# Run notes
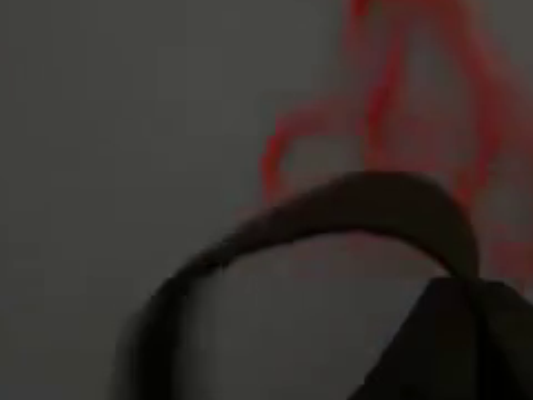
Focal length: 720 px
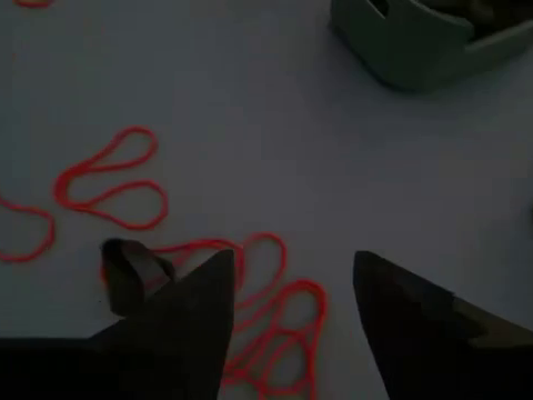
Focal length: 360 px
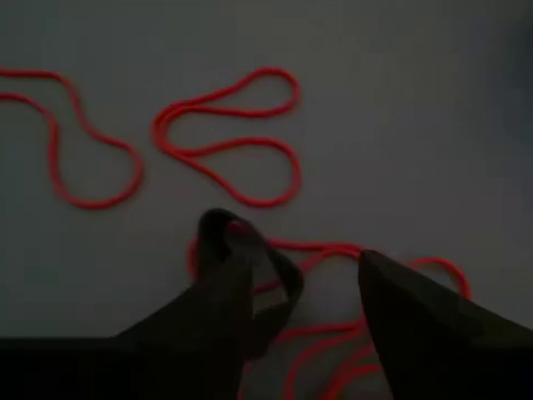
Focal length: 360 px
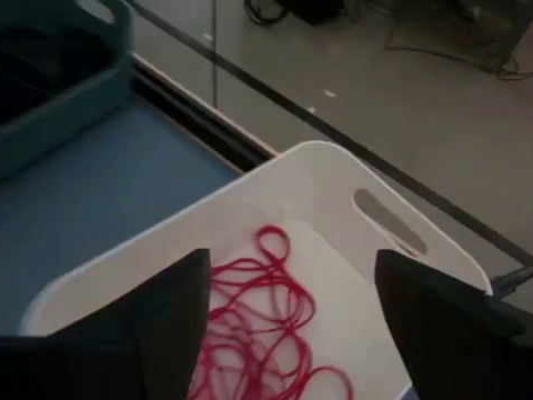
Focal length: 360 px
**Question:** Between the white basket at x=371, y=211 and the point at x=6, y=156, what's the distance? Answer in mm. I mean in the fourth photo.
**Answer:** around 255 mm

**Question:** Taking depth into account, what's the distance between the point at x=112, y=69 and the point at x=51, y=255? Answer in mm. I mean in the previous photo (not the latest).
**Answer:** around 101 mm

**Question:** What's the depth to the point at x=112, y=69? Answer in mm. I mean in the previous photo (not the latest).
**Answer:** around 190 mm

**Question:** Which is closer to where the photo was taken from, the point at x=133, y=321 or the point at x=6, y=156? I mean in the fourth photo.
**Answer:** the point at x=133, y=321

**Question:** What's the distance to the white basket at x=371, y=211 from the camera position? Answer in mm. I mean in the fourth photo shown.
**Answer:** around 236 mm

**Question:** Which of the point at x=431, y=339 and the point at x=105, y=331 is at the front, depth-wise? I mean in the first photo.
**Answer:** the point at x=431, y=339

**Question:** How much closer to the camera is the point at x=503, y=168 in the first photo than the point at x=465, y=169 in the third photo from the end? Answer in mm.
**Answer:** 109 mm

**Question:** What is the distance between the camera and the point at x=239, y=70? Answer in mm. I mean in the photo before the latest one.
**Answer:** around 191 mm

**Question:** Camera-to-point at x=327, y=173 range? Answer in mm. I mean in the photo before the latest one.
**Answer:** around 164 mm

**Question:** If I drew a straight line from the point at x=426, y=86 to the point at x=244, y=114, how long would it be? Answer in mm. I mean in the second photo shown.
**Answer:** around 146 mm

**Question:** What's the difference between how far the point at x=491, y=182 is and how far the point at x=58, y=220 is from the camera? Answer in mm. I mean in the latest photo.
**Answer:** around 1339 mm

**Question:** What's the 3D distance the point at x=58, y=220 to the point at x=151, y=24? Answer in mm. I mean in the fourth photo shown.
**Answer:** around 1941 mm

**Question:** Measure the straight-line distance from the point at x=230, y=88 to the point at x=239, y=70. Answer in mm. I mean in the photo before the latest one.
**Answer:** around 15 mm

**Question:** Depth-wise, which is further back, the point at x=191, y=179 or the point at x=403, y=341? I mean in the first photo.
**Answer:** the point at x=191, y=179

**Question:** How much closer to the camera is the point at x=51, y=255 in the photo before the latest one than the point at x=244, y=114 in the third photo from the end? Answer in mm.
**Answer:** 130 mm

